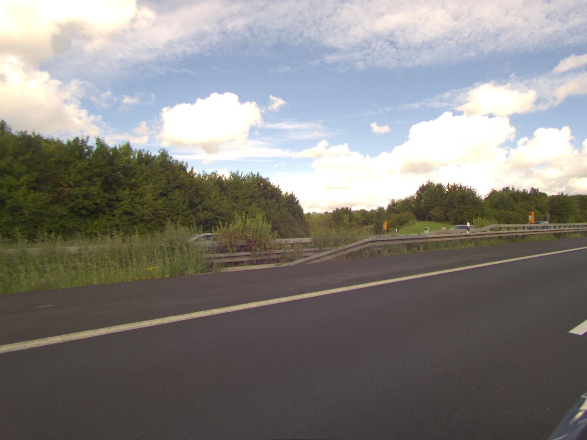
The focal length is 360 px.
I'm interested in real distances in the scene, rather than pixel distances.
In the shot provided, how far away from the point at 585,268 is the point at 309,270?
27.0 feet

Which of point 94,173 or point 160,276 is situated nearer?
point 160,276

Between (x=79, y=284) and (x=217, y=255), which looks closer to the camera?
(x=79, y=284)

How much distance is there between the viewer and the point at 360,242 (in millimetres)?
14106

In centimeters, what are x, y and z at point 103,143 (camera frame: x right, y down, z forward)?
(-2139, -825, 4127)

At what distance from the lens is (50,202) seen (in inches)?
1507

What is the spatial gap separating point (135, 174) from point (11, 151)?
11803 millimetres

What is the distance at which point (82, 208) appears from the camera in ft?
126

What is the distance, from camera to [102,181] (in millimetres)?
41469

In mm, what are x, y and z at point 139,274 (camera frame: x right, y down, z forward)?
(-3931, 1333, 9375)

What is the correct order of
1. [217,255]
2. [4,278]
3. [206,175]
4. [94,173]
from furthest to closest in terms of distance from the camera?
[206,175], [94,173], [217,255], [4,278]

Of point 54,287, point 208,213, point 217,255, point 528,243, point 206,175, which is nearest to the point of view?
point 54,287

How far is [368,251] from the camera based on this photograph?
14.9 m

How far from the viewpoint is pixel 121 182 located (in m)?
42.4

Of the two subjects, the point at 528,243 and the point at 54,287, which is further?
the point at 528,243

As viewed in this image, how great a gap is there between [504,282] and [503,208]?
258 ft

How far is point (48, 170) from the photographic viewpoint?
37.2m

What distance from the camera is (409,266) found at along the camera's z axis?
1077 cm

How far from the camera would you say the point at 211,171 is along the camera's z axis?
60606 millimetres

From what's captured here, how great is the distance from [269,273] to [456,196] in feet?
236

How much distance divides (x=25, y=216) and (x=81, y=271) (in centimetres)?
3221

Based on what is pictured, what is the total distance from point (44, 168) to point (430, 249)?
37888 millimetres

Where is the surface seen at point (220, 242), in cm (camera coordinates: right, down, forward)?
(-252, 76, 1268)
